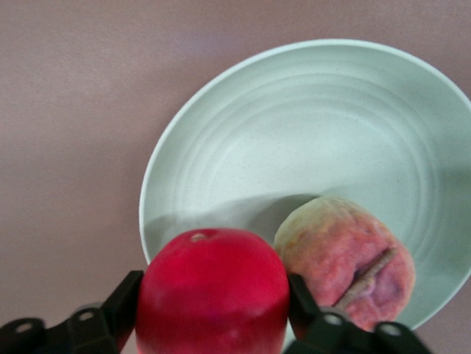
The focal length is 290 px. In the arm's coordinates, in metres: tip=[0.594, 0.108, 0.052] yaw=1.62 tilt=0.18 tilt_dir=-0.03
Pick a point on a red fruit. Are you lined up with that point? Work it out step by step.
Red fruit: at (215, 290)
Going straight down, the gripper lands at: (223, 238)
Gap right in the image ≈ 0.002 m
Gap up in the image ≈ 0.025 m (as if seen from straight overhead; perspective puts the point's pixel below the landing spot)
Image right, in the arm's axes = (cos(yaw), sin(yaw)) = (cos(1.62), sin(1.62)) = (-0.049, 0.999)
Image up, in the arm's axes = (-sin(yaw), cos(yaw)) = (-0.999, -0.049)
Move = gap right × image right + gap up × image up = 0.002 × (-0.049, 0.999) + 0.025 × (-0.999, -0.049) = (-0.025, 0.001) m
Goal = tip + move = (0.594, 0.108) + (-0.025, 0.001) = (0.569, 0.109) m
Distance to move = √((-0.025)² + 0.001²) = 0.025 m
Lined up (within 0.02 m)? 0.025 ≥ 0.02, so no
